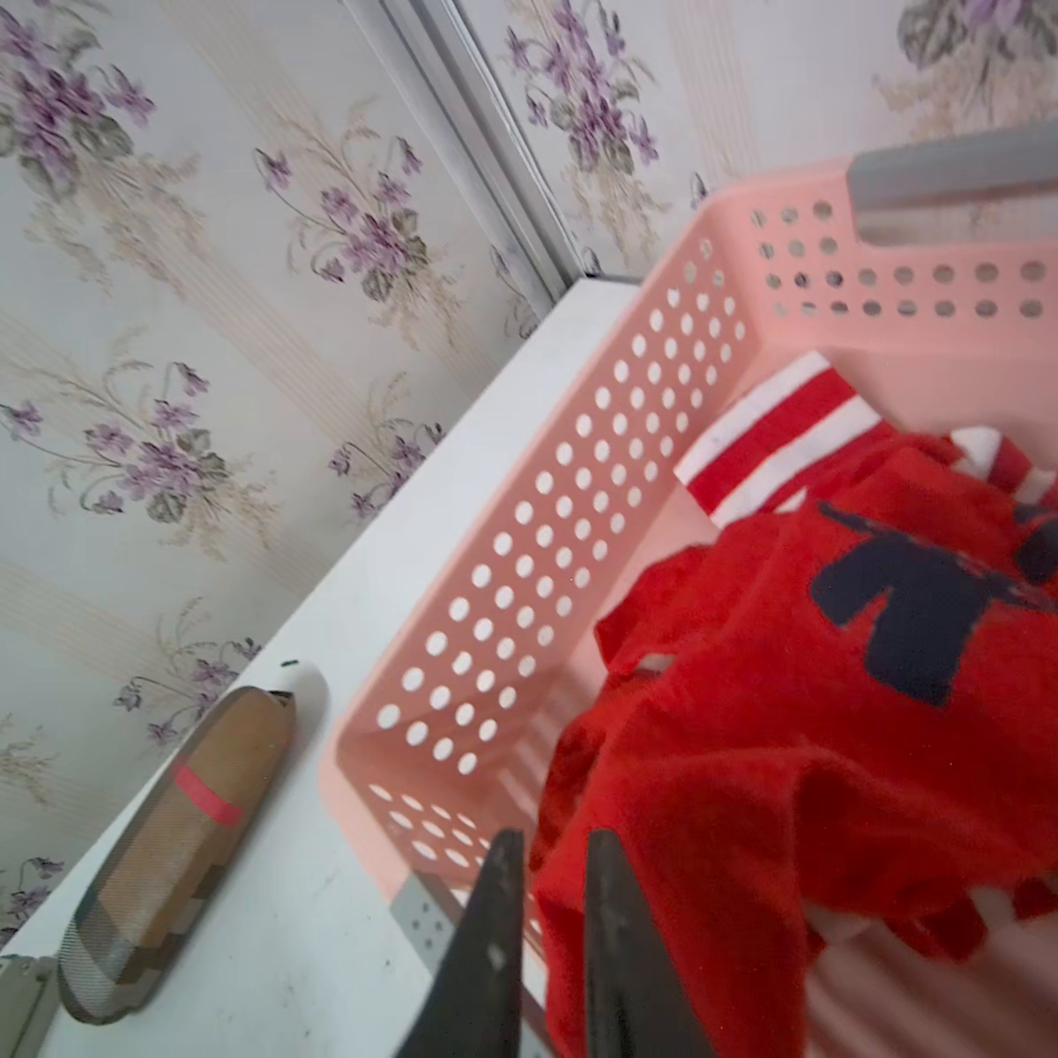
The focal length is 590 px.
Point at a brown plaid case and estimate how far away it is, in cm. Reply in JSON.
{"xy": [158, 879], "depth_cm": 29.9}
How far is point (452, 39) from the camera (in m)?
0.40
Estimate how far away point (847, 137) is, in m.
0.28
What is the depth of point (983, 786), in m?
0.11
